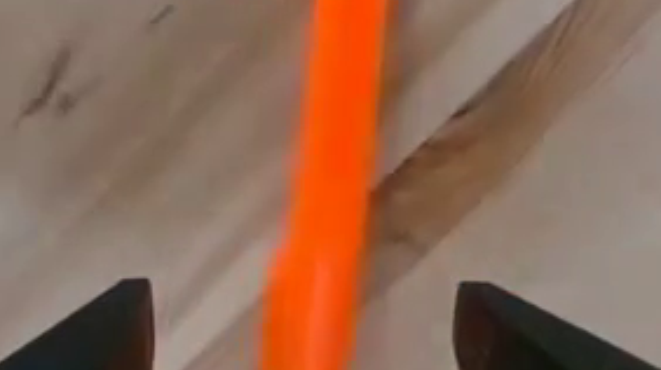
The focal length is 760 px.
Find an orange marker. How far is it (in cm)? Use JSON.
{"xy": [329, 165], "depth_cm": 12.0}
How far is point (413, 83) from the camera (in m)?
0.125
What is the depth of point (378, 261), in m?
0.136
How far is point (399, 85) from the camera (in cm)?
12.5
